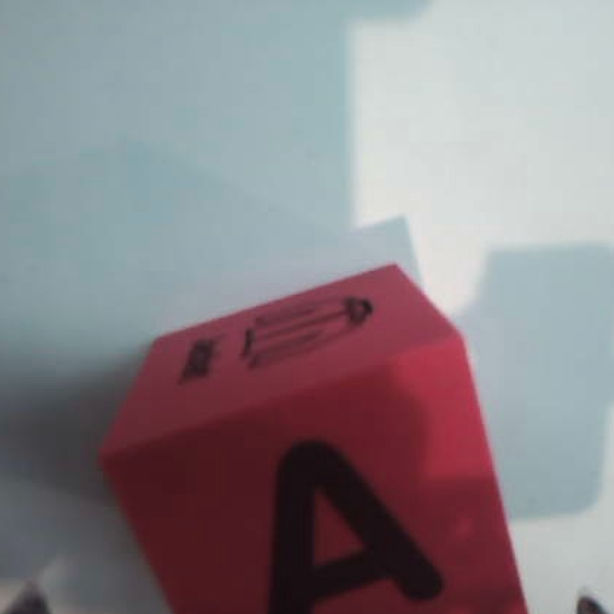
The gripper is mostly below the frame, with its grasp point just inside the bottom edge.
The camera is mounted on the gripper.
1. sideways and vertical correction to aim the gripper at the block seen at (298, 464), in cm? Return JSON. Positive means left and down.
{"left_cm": 0.1, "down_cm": -2.1}
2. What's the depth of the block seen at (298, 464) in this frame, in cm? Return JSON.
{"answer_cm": 9.1}
